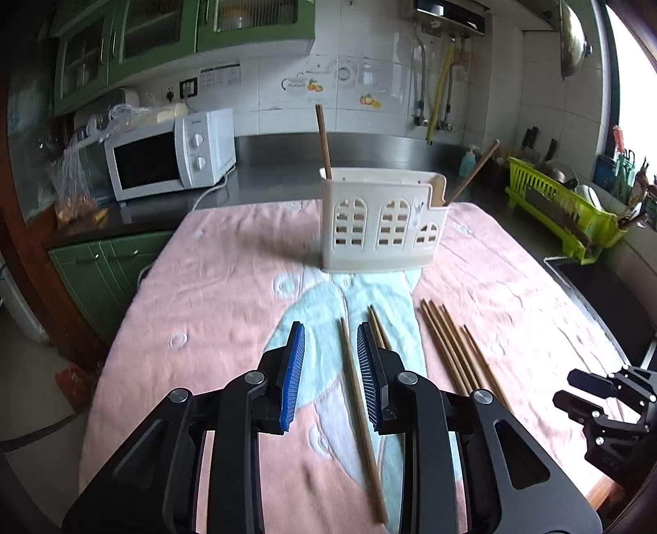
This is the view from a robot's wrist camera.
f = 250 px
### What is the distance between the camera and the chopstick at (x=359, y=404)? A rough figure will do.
About 22 centimetres.

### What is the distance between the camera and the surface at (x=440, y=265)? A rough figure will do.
About 41 centimetres.

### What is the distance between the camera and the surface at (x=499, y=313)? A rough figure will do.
About 32 centimetres.

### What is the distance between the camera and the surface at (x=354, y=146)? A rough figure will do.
About 104 centimetres.

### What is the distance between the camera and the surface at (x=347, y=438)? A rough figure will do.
About 19 centimetres.

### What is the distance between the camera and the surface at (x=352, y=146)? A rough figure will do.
About 104 centimetres.

